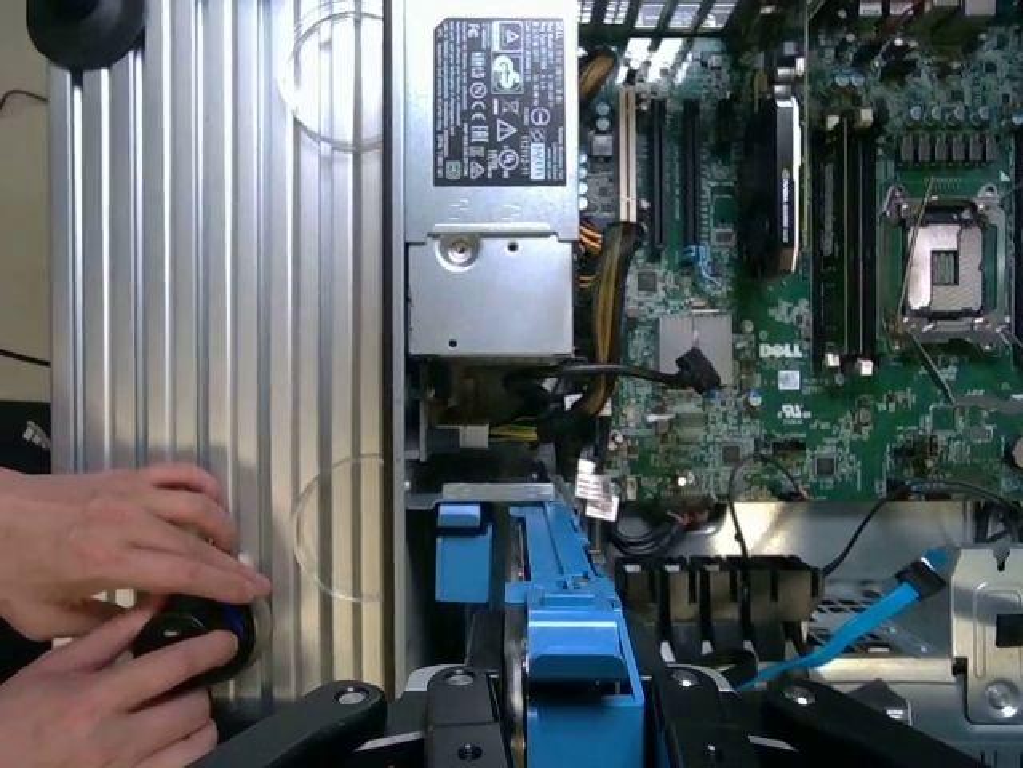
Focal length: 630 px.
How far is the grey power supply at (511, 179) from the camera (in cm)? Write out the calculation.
Physical size ≈ 6.5 cm
Edges: (406, 179), (577, 179)
Size in pixels = 577 - 406 = 171 px
Distance = focal length × physical size / size in pixels = 630 × 6.5 / 171 = 23.9 cm
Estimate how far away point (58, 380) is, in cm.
41.1
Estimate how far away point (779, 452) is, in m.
0.386
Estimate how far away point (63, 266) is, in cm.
41.2
